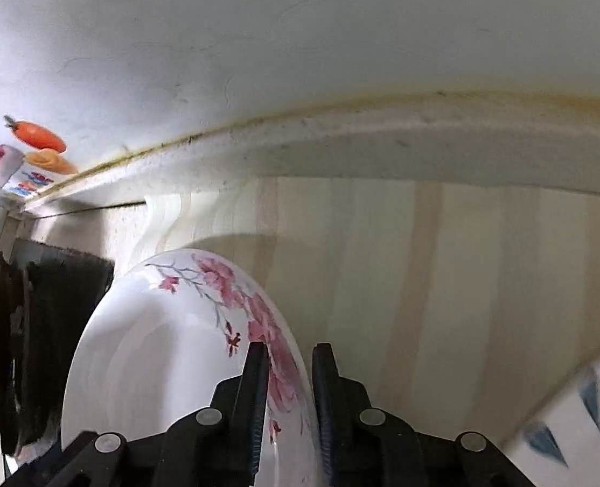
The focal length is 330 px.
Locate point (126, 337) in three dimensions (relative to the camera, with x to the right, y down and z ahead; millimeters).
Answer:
(-107, 57, 180)

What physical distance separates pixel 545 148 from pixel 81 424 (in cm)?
29.9

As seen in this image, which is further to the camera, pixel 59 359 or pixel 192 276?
pixel 59 359

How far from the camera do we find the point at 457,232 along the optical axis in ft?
0.416

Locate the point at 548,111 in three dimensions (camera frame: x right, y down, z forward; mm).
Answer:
(82, -45, 81)

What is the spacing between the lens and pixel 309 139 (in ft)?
0.440

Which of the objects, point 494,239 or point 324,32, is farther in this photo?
point 494,239

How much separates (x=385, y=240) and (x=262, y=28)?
0.323ft

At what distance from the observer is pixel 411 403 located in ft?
0.374

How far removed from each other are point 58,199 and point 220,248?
0.922 ft

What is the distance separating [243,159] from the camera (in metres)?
0.163

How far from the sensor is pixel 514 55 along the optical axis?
73 millimetres

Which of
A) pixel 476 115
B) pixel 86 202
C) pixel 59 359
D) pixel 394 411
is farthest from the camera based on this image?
pixel 86 202

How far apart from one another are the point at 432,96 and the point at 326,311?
0.100m

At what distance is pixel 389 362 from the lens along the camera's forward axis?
4.90 inches

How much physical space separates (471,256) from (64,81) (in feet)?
0.686

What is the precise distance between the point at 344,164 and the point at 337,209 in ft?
0.073

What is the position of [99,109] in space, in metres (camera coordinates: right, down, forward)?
(-0.112, -0.078, 0.154)

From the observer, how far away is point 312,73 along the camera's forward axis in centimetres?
11.1

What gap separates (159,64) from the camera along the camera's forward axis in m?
0.115

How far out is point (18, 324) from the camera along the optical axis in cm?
23.3

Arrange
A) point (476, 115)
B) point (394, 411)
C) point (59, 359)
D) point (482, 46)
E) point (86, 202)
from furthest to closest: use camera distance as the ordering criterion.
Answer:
point (86, 202) > point (59, 359) > point (394, 411) > point (476, 115) > point (482, 46)
